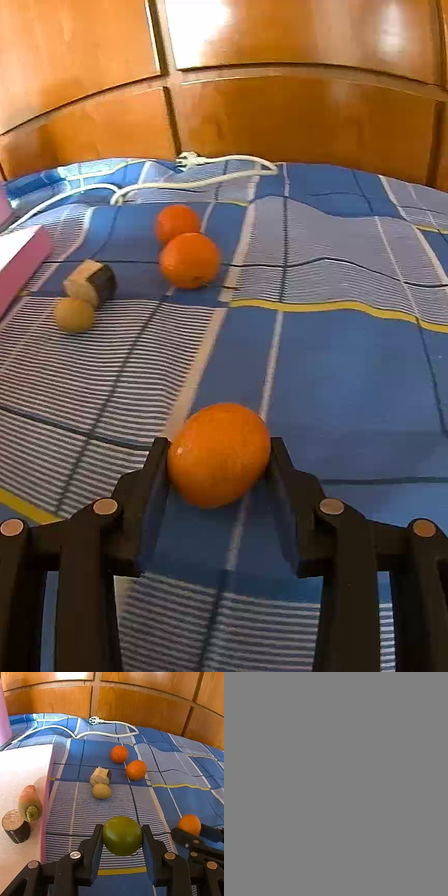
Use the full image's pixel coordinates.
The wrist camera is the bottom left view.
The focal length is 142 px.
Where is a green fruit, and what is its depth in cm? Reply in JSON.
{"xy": [122, 836], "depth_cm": 10.0}
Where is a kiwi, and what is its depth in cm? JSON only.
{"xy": [101, 791], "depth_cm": 21.1}
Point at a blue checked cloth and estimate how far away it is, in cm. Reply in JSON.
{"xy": [192, 778], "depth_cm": 32.1}
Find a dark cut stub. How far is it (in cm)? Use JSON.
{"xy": [16, 826], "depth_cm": 12.4}
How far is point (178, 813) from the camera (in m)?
0.227
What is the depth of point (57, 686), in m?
0.347
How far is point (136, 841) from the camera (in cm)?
10.3
